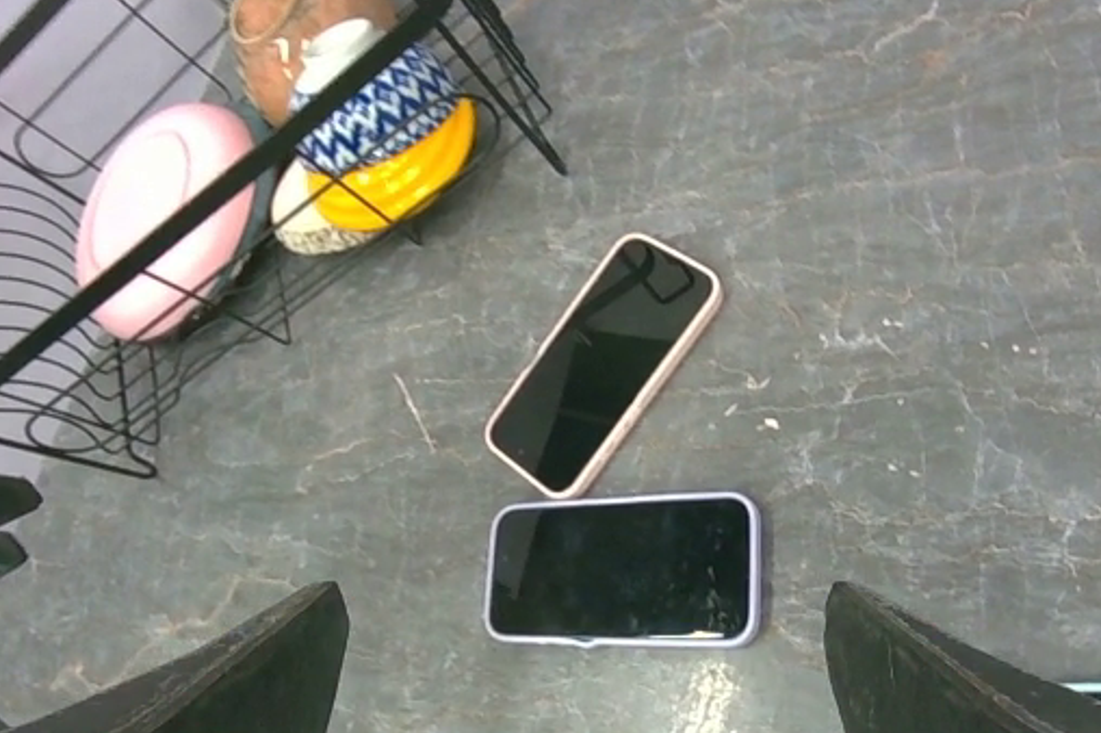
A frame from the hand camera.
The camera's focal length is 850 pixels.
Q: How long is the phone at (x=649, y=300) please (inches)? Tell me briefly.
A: About 6.0 inches.
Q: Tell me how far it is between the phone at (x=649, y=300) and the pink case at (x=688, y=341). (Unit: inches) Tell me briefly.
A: Best guess: 1.4 inches.
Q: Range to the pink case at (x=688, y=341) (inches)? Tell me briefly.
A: I'd say 17.9 inches.
